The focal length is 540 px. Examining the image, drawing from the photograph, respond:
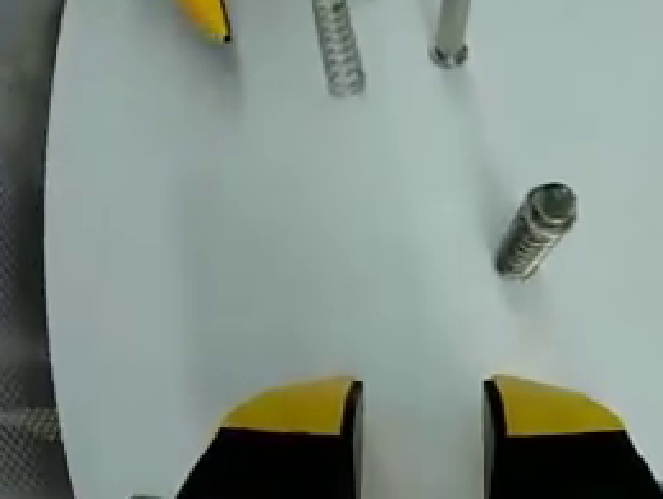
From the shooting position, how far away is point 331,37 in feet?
0.737

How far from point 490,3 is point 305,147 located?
0.113 metres

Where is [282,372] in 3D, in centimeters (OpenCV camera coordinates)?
(-1.7, 4.3, 18.6)

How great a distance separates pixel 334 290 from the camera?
193 millimetres

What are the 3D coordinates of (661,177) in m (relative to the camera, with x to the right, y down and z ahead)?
(0.134, -0.025, 0.191)

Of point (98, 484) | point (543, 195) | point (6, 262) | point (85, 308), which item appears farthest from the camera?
point (6, 262)

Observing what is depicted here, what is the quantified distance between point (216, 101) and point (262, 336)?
0.103 m

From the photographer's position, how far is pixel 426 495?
0.168 m

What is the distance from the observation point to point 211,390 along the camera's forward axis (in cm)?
18.7

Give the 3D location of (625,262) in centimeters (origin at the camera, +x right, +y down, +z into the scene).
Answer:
(10.9, 0.8, 18.3)

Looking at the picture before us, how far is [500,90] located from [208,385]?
16.4 centimetres

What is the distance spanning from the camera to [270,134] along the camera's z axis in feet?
0.710

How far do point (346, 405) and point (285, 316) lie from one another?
3.64 inches

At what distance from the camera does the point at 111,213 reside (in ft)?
0.699

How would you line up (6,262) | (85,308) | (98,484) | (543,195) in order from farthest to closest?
(6,262) > (85,308) > (98,484) > (543,195)

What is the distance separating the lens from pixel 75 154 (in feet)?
0.734

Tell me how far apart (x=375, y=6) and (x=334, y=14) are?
0.071 ft

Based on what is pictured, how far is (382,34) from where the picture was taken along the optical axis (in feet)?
0.745

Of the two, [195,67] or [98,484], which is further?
[195,67]

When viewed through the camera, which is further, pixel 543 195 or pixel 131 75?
pixel 131 75

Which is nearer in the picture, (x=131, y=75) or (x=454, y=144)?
(x=454, y=144)

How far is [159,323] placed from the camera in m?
0.196
